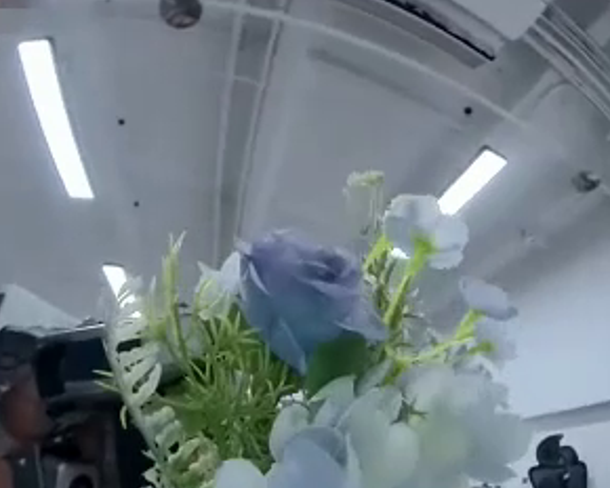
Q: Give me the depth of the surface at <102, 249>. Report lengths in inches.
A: That's 157.6 inches.
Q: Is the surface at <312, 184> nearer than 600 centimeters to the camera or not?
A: Yes.
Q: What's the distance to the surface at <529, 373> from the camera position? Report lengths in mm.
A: I'd say 2404 millimeters.
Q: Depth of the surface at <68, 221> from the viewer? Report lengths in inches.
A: Roughly 140.9 inches from the viewpoint.
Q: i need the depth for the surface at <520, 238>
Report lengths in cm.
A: Depth: 259.4 centimeters.
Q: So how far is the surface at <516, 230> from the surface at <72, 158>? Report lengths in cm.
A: Somewhere around 348.9 centimeters.
